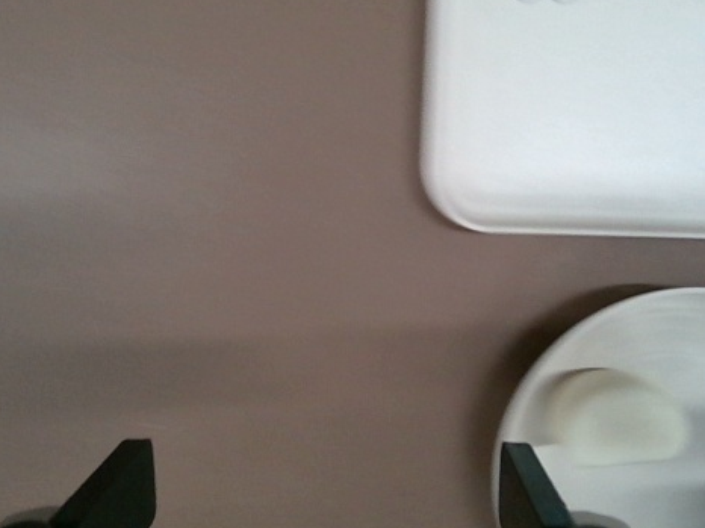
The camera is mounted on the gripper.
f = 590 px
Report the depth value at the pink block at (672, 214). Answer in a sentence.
No pink block in view, so I can't say.
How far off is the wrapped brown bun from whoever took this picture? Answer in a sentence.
I can't tell, because I don't see any wrapped brown bun.
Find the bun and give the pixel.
(616, 418)
